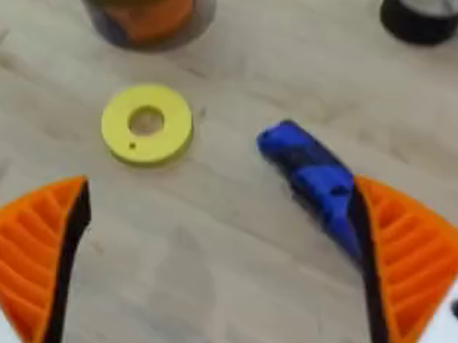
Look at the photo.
How far should the jaws open to grab the yellow disc seen at (153,147), in cm? Roughly is fine.

9 cm

